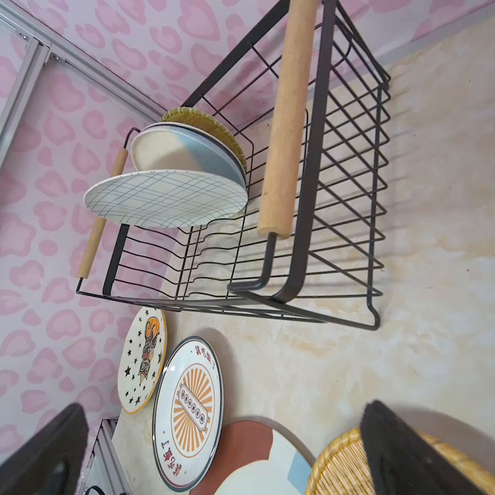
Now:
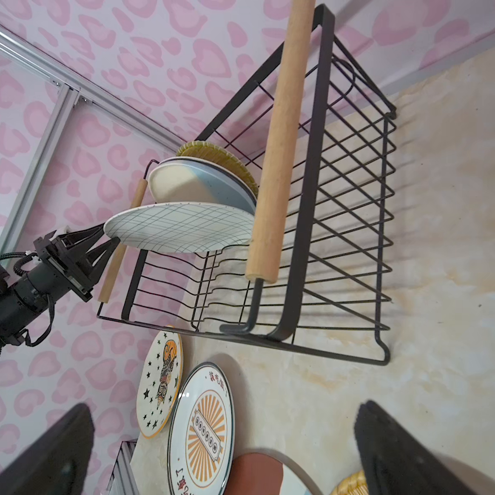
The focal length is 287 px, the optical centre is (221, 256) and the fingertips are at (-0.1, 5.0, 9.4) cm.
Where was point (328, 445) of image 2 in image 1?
[317, 409]
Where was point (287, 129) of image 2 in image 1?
[299, 77]
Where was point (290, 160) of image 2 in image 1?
[302, 111]
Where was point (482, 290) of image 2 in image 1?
[470, 255]
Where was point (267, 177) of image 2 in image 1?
[279, 128]
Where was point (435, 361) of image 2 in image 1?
[424, 324]
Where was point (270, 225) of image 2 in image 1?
[284, 176]
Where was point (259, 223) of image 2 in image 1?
[272, 175]
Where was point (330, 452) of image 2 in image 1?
[320, 414]
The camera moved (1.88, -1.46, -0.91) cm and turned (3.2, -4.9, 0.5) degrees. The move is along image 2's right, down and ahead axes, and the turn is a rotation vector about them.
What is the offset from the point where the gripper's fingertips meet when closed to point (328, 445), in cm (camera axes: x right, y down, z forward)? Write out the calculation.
Match in image 1: (317, 409)
Lens distortion: small
Corrected for the turn = (317, 409) rotated by (-3.2, 4.9, -0.5) degrees = (350, 435)
Disparity in x = 350 - 328 = 22 px
Pixels from centre = 350 - 221 = 129 px
Depth = (focal length * move right - pixels from centre * move ahead) / disparity = (287 * 1.88 - 129 * (-0.91)) / 22 = (539.56 - (-117.39)) / 22 = 656.95 / 22 = 29.9 cm
Right of the camera ~ 11.1 cm
Down from the camera ~ 18.5 cm
Offset = (right, down, depth) - fingertips = (11.1, 18.5, 29.9) - (-0.1, 5.0, 9.4) = (11.2, 13.5, 20.5) cm
Is that point where the fingertips would close? no
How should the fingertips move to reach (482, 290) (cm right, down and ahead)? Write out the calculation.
Match in image 1: (470, 255)
Lens distortion: small
Corrected for the turn = (470, 255) rotated by (-3.2, 4.9, -0.5) degrees = (517, 269)
Disparity in x = 517 - 482 = 35 px
Pixels from centre = 517 - 221 = 296 px
Depth = (focal length * move right - pixels from centre * move ahead) / disparity = (287 * 1.88 - 296 * (-0.91)) / 35 = (539.56 - (-269.36)) / 35 = 808.92 / 35 = 23.1 cm
Right of the camera ~ 21.0 cm
Down from the camera ~ 2.5 cm
Offset = (right, down, depth) - fingertips = (21.0, 2.5, 23.1) - (-0.1, 5.0, 9.4) = (21.1, -2.5, 13.7) cm
Is that point where the fingertips would close? no
